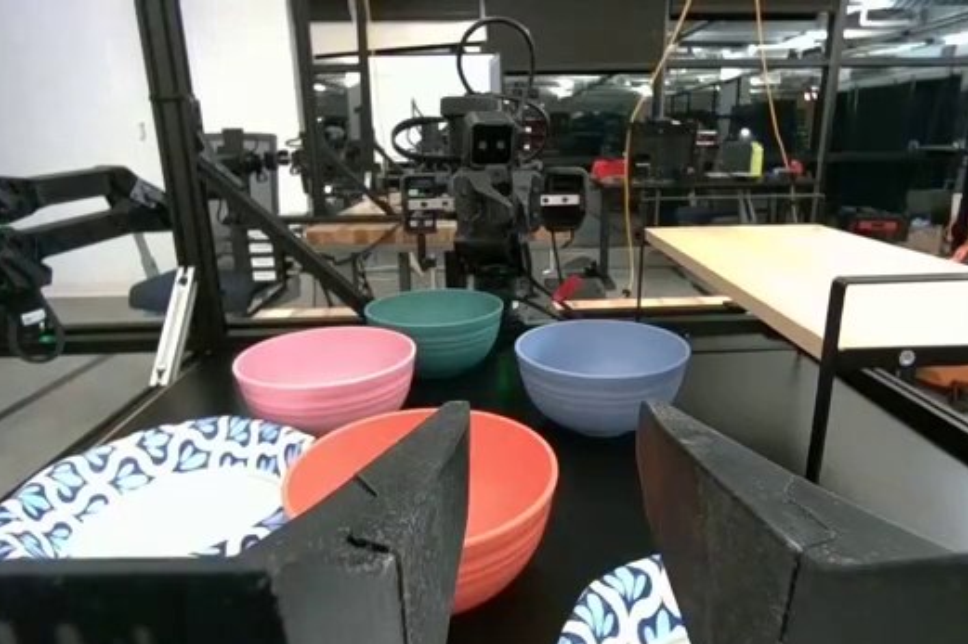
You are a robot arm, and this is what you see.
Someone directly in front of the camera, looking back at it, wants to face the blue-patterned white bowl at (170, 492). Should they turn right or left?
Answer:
Right
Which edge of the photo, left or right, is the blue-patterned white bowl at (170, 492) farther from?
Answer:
Right
